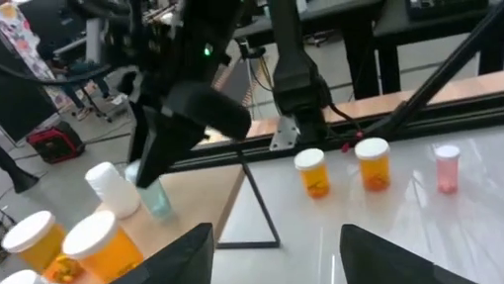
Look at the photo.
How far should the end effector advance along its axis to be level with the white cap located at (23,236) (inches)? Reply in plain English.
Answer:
That'd be 6.1 inches.
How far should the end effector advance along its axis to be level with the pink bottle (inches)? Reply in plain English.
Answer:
That'd be 11.7 inches.
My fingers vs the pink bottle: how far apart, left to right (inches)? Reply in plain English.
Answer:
Just about 9.5 inches to the right.
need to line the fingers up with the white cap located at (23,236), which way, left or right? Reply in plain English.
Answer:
Looks like left.
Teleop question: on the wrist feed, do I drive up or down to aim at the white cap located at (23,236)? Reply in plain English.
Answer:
Down, toward the white cap located at (23,236).
